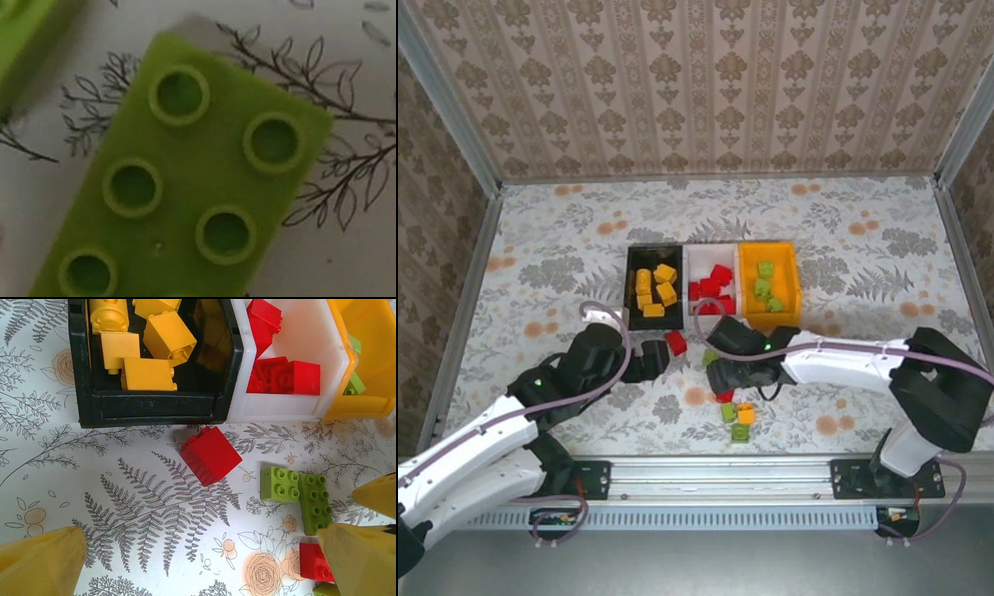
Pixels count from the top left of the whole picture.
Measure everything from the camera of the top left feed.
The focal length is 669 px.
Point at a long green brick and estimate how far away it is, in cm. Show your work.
Location: (168, 231)
Edges: (78, 195), (247, 283)
Size in the image = sqrt((247 - 78)^2 + (283 - 195)^2) = 191 px
True size ≈ 3.0 cm
Depth = focal length * true size / size in the image = 669 * 3.0 / 191 = 10.5 cm
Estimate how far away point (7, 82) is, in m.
0.102
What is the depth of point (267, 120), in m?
0.101
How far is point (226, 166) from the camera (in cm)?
10.4
